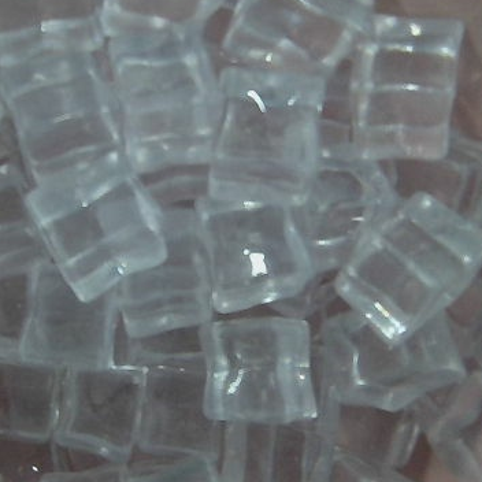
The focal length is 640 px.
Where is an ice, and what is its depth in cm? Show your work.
Pixel: (415, 263)
Edges: (364, 316), (457, 215)
Size in the image = sqrt((457 - 364)^2 + (316 - 215)^2) = 137 px
Physical size: about 3.0 cm
Depth = focal length * physical size / size in the image = 640 * 3.0 / 137 = 14.0 cm
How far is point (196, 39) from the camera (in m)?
0.139
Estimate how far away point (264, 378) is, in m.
0.151
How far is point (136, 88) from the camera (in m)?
0.139
